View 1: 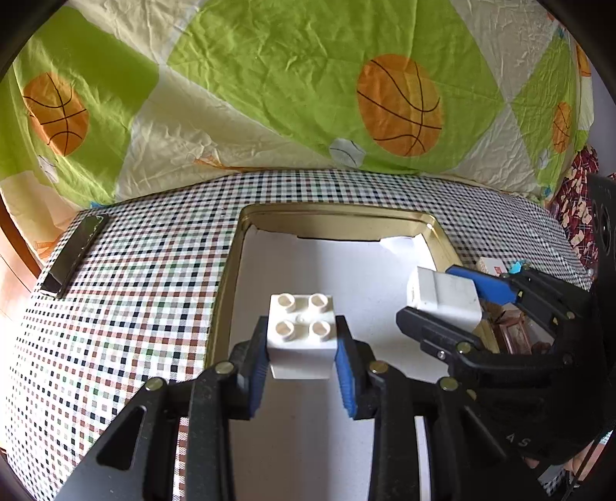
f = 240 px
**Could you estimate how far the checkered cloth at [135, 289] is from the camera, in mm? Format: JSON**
{"value_mm": 202}

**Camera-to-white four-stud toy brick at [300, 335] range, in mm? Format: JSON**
{"value_mm": 99}

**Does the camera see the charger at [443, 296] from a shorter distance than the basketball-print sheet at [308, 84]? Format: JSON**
{"value": true}

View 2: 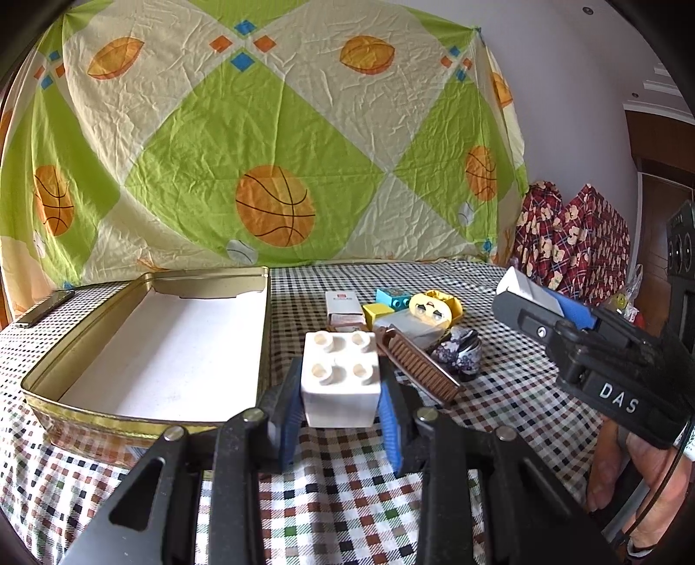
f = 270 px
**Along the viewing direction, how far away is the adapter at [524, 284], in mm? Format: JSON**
{"value_mm": 138}

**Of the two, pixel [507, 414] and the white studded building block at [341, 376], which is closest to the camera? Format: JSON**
{"value": "white studded building block at [341, 376]"}

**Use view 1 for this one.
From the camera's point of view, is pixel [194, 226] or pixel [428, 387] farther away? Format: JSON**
{"value": "pixel [194, 226]"}

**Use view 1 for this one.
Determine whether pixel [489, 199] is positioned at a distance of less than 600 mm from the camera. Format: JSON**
{"value": true}

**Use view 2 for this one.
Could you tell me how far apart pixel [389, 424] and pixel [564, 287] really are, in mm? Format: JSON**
{"value_mm": 974}

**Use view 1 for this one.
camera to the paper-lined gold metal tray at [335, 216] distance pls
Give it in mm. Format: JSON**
{"value_mm": 229}

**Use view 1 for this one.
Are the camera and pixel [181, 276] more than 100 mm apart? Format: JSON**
{"value": true}

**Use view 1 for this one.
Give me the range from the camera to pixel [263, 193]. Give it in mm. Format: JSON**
{"value_mm": 316}

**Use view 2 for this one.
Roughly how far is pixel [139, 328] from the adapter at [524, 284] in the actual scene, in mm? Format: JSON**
{"value_mm": 374}

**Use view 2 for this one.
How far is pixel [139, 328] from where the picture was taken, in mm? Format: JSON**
{"value_mm": 249}

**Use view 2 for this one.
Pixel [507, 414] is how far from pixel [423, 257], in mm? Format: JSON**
{"value_mm": 499}

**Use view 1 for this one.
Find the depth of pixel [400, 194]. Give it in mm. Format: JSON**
{"value_mm": 330}

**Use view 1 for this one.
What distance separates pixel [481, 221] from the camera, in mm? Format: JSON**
{"value_mm": 309}

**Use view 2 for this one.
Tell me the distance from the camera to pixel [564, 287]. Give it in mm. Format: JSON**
{"value_mm": 681}

